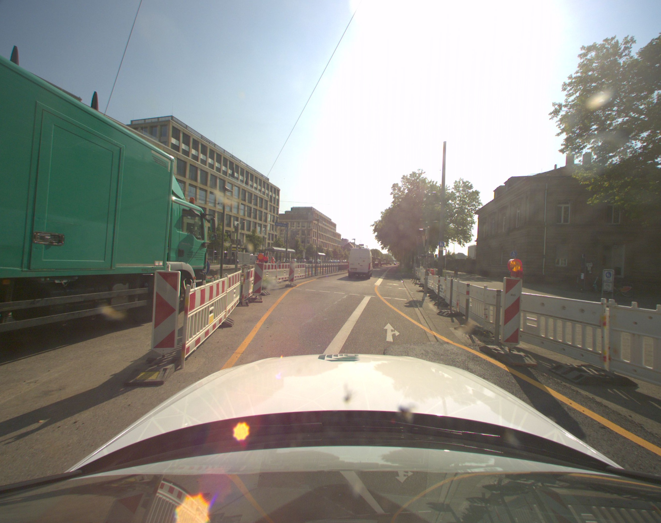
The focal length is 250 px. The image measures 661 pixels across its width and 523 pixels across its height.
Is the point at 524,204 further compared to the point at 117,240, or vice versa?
the point at 524,204

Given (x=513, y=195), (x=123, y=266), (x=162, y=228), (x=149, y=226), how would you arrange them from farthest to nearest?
1. (x=513, y=195)
2. (x=162, y=228)
3. (x=149, y=226)
4. (x=123, y=266)

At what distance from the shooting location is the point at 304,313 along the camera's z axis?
684cm

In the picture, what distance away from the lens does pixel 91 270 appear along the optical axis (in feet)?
12.8

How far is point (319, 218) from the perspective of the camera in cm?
2053

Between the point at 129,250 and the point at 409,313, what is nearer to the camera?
the point at 129,250

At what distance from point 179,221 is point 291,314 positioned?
3557mm

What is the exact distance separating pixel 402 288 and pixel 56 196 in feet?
46.2

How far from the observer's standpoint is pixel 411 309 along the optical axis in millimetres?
8268

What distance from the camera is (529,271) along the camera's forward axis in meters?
23.1

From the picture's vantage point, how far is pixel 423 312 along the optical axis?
7835 millimetres

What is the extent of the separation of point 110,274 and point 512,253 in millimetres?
28267

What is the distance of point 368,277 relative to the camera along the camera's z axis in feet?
71.3

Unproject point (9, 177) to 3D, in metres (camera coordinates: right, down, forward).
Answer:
(-3.86, -0.97, 2.94)

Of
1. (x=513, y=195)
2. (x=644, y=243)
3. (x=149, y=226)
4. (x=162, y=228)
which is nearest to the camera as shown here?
(x=149, y=226)

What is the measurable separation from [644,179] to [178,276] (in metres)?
23.6

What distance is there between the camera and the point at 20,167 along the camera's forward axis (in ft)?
9.92

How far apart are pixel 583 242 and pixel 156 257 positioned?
30.9 metres

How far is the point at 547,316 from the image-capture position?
4320mm

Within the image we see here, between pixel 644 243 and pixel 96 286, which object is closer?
pixel 96 286

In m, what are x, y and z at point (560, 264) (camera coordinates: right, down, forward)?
(20.75, 0.45, 22.77)

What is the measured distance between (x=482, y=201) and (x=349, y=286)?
1442 inches

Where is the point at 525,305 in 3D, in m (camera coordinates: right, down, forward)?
(3.55, 0.84, 4.61)
